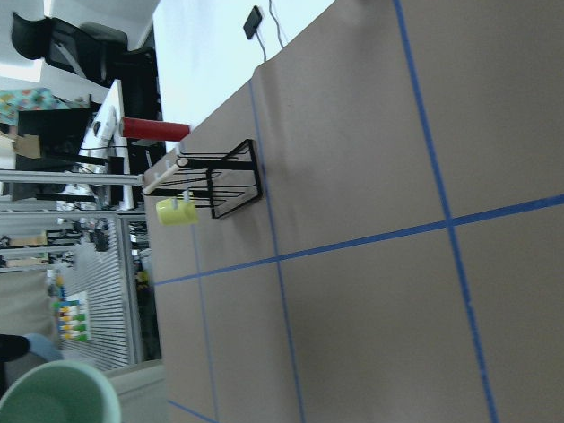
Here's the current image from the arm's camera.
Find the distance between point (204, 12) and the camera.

132.3 centimetres

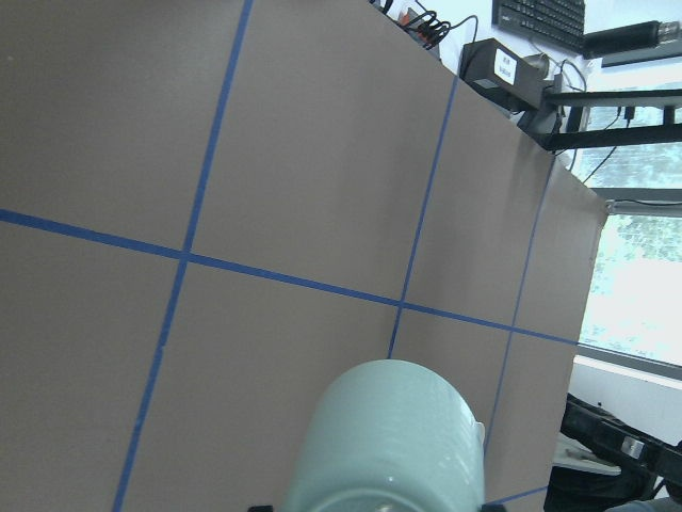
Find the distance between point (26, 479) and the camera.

46.8 centimetres

